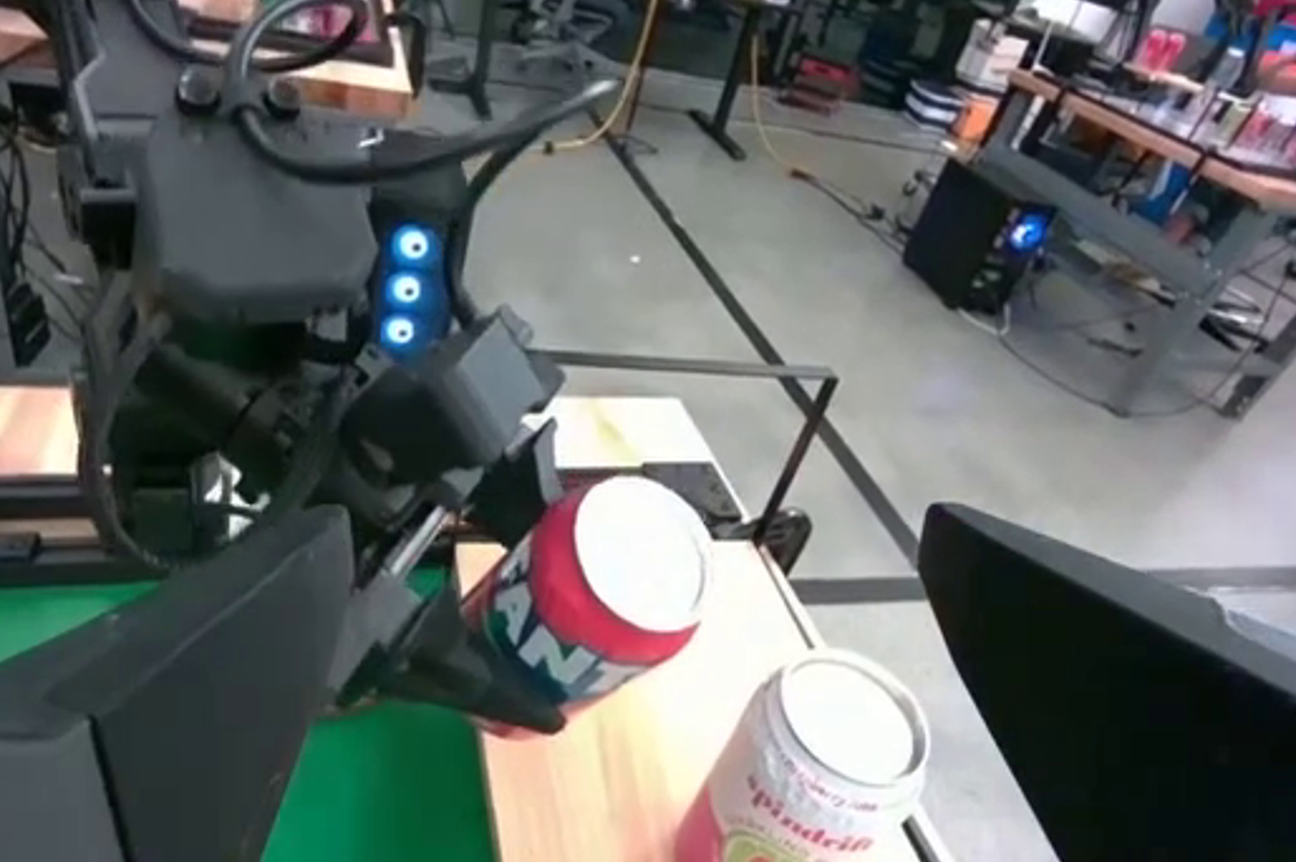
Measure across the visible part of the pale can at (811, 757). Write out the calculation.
Physical size ≈ 7.5 cm
Edge pixels: (719, 757), (926, 757)
Apparent size = 926 - 719 = 207 px
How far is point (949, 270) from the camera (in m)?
3.206
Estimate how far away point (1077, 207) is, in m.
2.872
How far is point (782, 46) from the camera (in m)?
4.746
